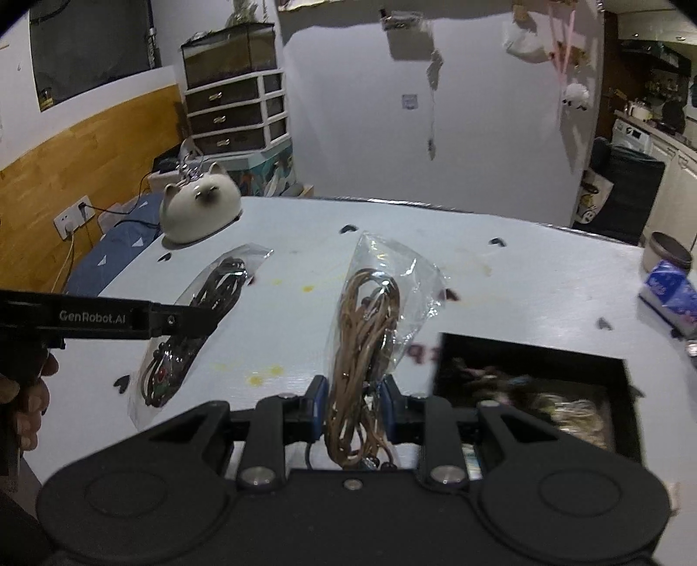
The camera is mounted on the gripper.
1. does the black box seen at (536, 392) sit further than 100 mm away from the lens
Yes.
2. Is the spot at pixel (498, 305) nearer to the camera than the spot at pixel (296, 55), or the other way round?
The spot at pixel (498, 305).
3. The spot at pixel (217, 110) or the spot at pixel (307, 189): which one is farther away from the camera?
The spot at pixel (307, 189).
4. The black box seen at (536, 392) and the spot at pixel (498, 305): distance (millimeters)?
Approximately 153 mm.
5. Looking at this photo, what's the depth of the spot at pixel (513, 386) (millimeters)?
Approximately 251 mm.
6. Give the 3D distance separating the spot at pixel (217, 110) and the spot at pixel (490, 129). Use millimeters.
Approximately 959 mm.
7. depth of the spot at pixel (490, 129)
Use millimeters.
Approximately 939 mm.
